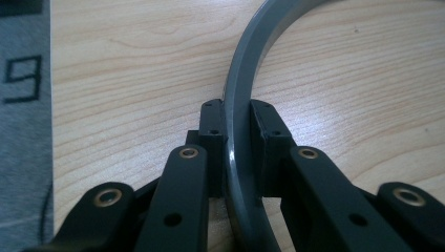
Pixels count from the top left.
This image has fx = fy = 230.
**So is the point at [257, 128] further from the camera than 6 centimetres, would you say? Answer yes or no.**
yes

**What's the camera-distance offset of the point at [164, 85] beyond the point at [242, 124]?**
3.2 centimetres

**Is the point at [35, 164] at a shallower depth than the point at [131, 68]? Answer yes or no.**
no

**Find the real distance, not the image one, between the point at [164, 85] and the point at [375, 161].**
11.4 centimetres

